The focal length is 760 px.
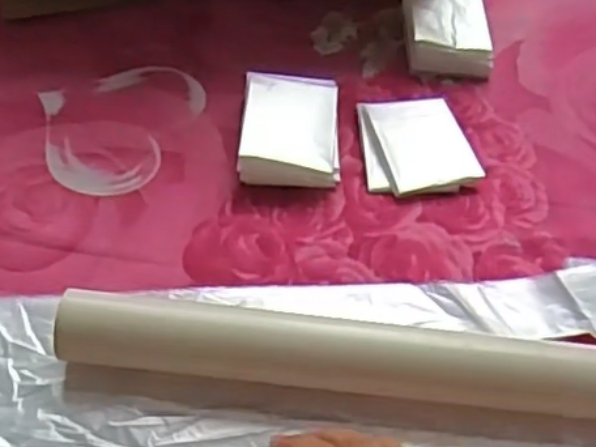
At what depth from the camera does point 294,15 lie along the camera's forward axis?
625 mm

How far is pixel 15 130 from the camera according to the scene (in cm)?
53.1

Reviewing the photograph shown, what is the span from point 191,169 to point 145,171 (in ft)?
0.101

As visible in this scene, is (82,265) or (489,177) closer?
(82,265)

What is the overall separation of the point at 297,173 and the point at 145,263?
113mm

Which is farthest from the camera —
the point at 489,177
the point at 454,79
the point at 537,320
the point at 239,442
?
the point at 454,79

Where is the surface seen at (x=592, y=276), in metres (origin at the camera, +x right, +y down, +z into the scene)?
(0.179, 0.032, 0.463)

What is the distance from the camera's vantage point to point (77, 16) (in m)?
0.610

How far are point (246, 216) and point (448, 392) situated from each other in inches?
6.78

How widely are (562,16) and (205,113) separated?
1.019 feet

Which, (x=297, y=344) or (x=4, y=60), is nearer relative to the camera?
(x=297, y=344)

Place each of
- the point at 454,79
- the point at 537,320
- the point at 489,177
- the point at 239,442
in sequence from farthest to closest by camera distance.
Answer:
the point at 454,79 → the point at 489,177 → the point at 537,320 → the point at 239,442

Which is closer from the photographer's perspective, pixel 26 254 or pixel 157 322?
pixel 157 322

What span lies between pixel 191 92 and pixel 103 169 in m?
0.091

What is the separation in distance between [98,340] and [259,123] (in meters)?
0.182

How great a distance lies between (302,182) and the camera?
19.86 inches

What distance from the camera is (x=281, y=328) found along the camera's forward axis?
0.424 m

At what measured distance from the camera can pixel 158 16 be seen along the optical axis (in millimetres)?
613

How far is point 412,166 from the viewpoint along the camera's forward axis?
1.698ft

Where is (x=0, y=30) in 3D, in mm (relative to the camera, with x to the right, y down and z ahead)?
(-230, -149, 593)

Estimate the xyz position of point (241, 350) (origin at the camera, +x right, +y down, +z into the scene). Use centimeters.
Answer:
(-3.1, 7.0, 42.1)

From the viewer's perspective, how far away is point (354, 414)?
0.413m

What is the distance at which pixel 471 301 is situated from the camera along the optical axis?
0.464 m
